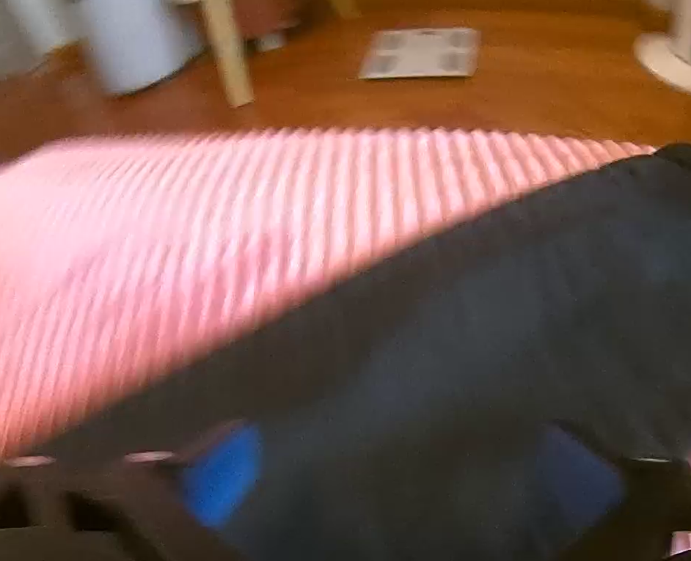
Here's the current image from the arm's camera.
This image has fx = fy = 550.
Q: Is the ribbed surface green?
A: No, it's pink.
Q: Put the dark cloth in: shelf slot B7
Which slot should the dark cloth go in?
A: Shelf slot B7
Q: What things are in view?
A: Pink ribbed fabric, dark cloth, a flat white square, a pale bin-like object, a light-coloured leg, a white round base, gripper fingers.
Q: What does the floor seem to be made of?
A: It seems to be made of wood.
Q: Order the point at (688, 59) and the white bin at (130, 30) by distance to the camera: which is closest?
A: the point at (688, 59)
